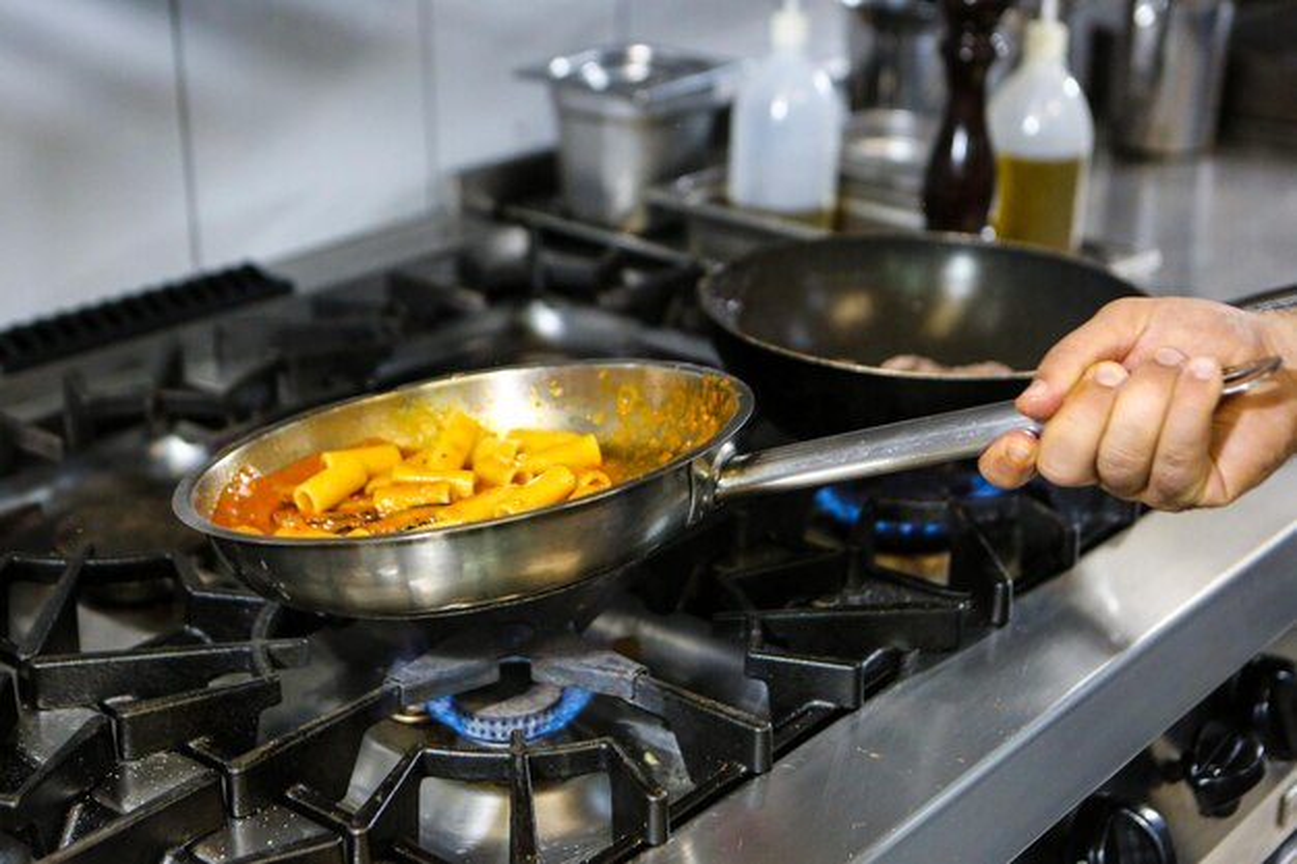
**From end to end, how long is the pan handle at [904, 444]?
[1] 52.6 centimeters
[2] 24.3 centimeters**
2

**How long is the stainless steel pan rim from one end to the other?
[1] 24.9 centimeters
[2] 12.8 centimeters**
1

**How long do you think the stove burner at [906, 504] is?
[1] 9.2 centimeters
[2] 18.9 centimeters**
1

